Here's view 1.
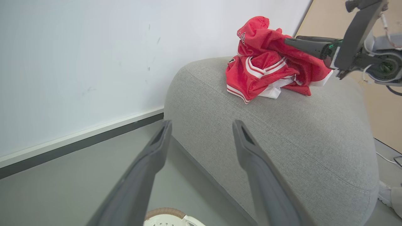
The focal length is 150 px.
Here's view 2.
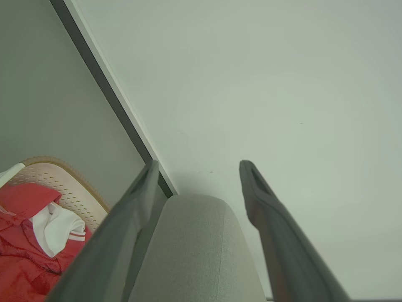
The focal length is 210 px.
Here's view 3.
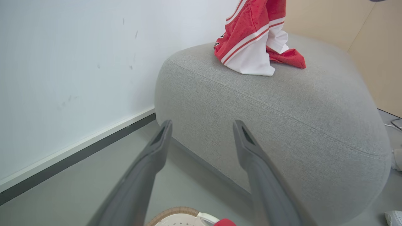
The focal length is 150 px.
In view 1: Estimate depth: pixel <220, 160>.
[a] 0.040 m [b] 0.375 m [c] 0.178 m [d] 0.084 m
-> [b] 0.375 m
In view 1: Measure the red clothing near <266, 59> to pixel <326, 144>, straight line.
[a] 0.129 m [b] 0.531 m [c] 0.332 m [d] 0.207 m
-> [d] 0.207 m
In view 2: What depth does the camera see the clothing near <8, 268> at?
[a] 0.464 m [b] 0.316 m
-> [b] 0.316 m
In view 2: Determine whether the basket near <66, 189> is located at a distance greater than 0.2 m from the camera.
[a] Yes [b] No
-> [a] Yes
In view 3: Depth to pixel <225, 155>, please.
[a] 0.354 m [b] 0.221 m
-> [a] 0.354 m
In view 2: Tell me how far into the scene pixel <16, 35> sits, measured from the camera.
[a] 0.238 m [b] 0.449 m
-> [b] 0.449 m
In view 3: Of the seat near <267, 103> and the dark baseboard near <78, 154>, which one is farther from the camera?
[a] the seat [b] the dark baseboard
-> [b] the dark baseboard
